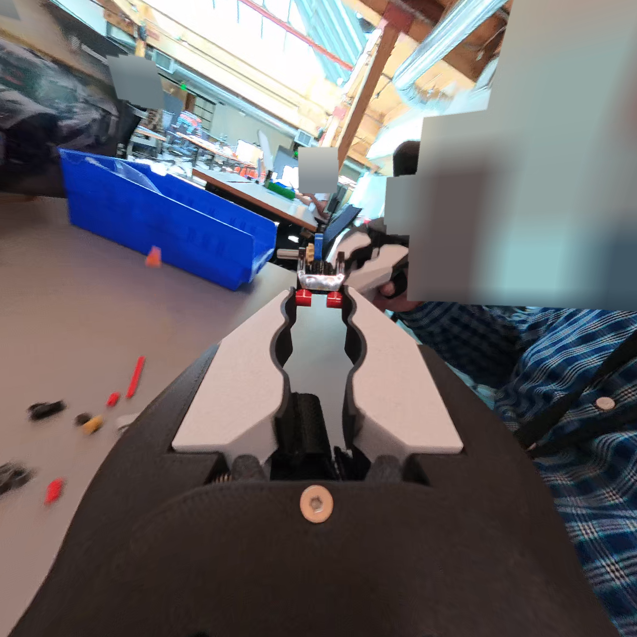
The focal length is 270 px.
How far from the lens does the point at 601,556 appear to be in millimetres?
157

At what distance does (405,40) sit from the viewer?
10.695 ft

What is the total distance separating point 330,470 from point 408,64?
453.1cm

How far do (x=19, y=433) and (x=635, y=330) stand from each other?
17.41 inches

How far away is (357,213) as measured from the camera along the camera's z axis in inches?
79.88

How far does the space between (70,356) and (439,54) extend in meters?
3.932

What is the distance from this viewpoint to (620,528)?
0.160 metres

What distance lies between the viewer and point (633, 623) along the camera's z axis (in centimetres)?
13.5

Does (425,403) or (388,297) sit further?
(388,297)

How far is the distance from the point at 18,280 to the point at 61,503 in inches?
9.67

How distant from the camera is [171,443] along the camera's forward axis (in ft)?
0.208

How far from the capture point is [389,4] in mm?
3001

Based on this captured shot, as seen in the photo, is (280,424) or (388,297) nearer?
(280,424)

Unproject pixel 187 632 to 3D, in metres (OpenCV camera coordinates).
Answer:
(-0.018, 0.043, 0.036)

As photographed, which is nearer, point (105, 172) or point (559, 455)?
point (559, 455)

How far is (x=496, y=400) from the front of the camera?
0.363 metres

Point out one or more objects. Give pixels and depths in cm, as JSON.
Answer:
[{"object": "small lego assembly", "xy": [319, 275], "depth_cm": 13.5}, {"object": "grey worktop", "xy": [86, 327], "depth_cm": 25.3}]

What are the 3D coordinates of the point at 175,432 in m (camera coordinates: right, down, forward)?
(-0.035, 0.028, 0.066)
